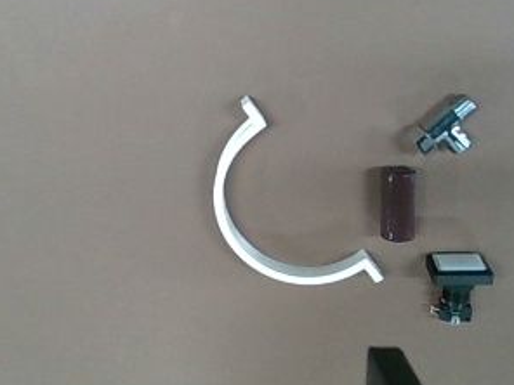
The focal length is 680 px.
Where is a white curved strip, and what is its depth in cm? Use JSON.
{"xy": [318, 274], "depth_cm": 59.7}
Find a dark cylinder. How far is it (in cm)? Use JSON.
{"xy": [396, 179], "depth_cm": 56.8}
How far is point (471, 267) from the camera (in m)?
0.576
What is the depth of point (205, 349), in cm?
64.3
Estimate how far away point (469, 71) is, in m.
0.567
